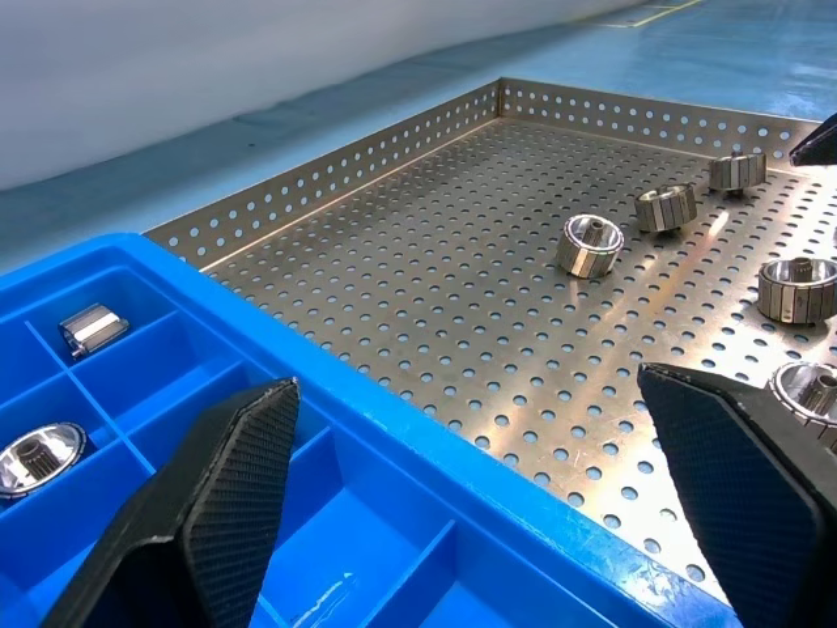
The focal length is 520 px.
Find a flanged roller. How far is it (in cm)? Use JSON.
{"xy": [591, 242], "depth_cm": 32.1}
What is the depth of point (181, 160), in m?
0.525
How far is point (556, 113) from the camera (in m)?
0.512
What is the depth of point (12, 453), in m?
0.196
